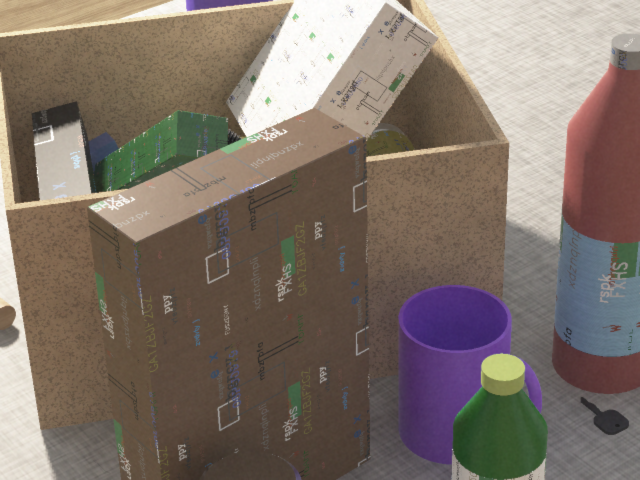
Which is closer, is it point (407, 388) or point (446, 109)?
point (407, 388)

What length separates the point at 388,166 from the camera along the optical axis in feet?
4.309

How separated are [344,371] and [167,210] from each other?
0.242 m

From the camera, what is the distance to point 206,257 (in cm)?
111.9

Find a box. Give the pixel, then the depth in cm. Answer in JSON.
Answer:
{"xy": [240, 305], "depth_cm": 116.2}

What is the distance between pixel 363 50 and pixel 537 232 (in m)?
0.336

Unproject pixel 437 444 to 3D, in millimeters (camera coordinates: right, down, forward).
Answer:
(94, 164, 1329)

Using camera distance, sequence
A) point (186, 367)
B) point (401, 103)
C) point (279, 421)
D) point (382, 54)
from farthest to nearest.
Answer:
point (401, 103) > point (382, 54) > point (279, 421) > point (186, 367)

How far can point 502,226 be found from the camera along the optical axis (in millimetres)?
1370

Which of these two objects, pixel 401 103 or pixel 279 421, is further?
pixel 401 103

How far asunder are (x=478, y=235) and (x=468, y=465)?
26.0 cm

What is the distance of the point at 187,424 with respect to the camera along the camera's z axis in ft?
3.868

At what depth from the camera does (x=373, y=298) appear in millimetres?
1383

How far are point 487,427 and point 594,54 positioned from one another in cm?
85.3

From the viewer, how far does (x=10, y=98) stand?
1.538 m

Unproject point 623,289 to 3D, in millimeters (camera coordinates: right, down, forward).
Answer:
(246, 40, 1344)

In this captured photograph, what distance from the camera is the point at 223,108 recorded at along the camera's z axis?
159.1 centimetres

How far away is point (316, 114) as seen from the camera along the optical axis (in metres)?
1.201
